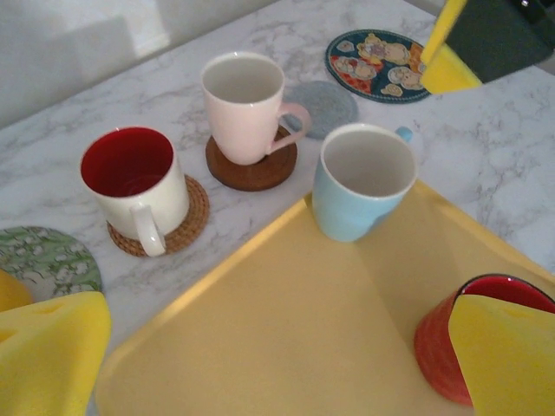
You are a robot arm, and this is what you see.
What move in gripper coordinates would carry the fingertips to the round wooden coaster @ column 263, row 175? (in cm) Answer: Move the gripper 2.1 cm left, 8.9 cm down and 28.8 cm forward.
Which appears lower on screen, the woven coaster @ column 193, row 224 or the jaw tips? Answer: In the 2D image, the jaw tips appear lower than the woven coaster @ column 193, row 224.
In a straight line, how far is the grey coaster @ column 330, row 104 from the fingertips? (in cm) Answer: Close to 41.3 cm.
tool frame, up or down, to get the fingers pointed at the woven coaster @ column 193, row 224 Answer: To aim directly at the woven coaster @ column 193, row 224, the end effector must shift, in its own frame, down.
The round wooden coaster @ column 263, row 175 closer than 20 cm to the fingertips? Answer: no
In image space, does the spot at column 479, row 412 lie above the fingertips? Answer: No.
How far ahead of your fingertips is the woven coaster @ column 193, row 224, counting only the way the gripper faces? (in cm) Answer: 23.0 cm in the pointing direction.
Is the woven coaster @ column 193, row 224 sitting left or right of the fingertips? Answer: The answer is left.
